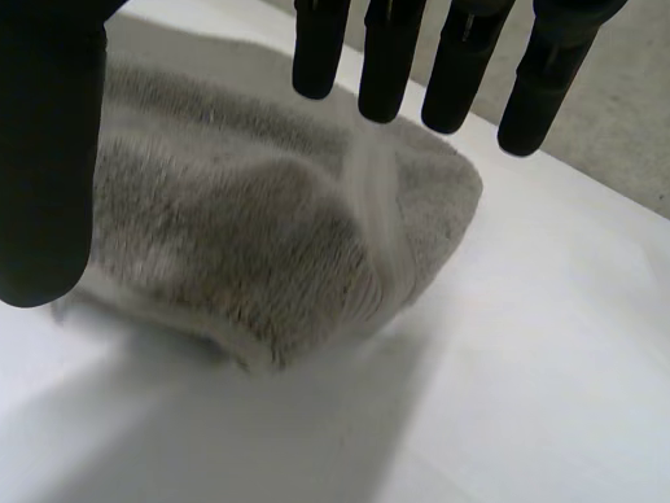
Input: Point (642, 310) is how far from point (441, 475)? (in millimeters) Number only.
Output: 242
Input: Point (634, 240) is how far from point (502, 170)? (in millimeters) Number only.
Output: 130
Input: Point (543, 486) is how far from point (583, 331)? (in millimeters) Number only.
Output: 130
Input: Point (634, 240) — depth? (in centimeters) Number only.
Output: 46.5
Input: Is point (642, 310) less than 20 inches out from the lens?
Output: yes
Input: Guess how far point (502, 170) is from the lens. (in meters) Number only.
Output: 0.496
